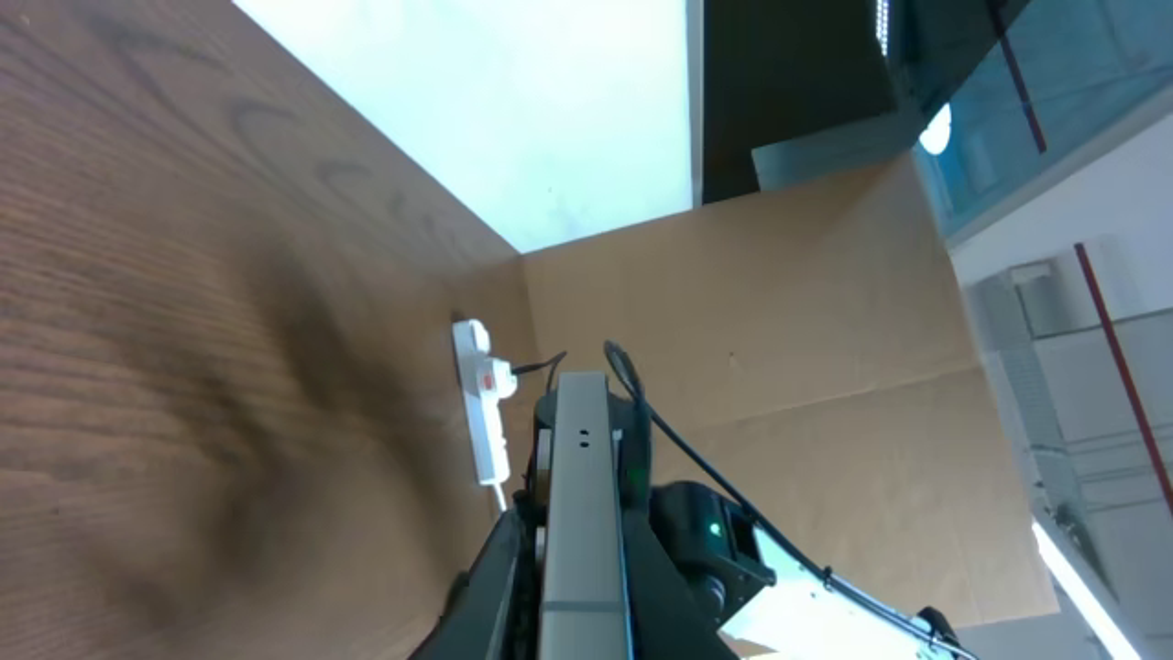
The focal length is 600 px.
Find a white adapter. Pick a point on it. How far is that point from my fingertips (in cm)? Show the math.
Where the fingertips would meet: pixel (585, 541), depth ~ 9.5 cm
White adapter: pixel (486, 374), depth ~ 74.3 cm
Forward = object depth - fingertip depth = 74.3 - 9.5 = 64.8 cm
Right of the fingertips ~ -13.0 cm
Down from the fingertips ~ 2.1 cm
Distance = sqrt(forward**2 + right**2 + down**2) = sqrt(64.8**2 + (-13.0)**2 + 2.1**2) = 66.1 cm
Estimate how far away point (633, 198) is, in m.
1.06
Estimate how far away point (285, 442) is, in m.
0.41
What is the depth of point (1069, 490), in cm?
298.8
